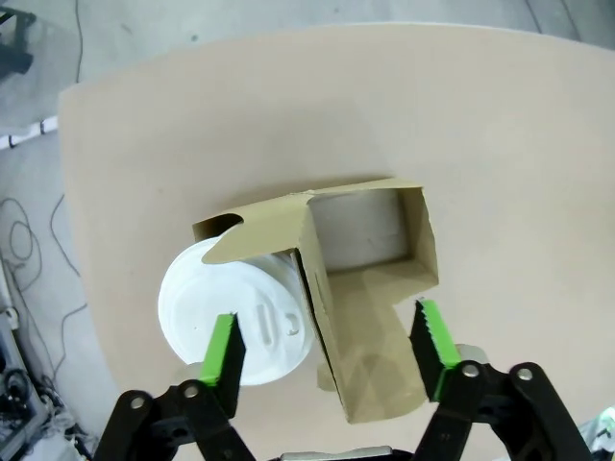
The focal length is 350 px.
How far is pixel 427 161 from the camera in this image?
337 mm

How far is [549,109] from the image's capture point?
12.68 inches

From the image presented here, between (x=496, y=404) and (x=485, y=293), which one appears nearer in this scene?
(x=496, y=404)

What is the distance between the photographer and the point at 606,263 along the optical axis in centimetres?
35.3

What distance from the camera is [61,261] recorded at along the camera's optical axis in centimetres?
130.4

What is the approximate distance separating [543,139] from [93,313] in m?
0.574

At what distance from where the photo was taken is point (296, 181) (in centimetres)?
34.1

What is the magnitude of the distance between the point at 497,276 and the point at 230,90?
353 millimetres

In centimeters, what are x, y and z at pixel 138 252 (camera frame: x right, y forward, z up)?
(-18.5, 35.3, -1.8)

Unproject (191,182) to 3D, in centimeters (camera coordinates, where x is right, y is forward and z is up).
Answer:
(-11.8, 34.1, 5.4)

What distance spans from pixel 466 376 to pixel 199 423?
0.258 feet

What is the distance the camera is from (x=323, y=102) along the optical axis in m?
0.328

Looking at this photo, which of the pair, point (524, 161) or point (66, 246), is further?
point (66, 246)

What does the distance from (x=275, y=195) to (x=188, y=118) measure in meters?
0.121

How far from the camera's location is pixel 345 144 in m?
0.335

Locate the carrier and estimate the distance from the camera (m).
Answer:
(370, 293), 0.311 m

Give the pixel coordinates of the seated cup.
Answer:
[232,307]

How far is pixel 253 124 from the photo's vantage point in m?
0.332

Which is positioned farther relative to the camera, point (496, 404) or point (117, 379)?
point (117, 379)
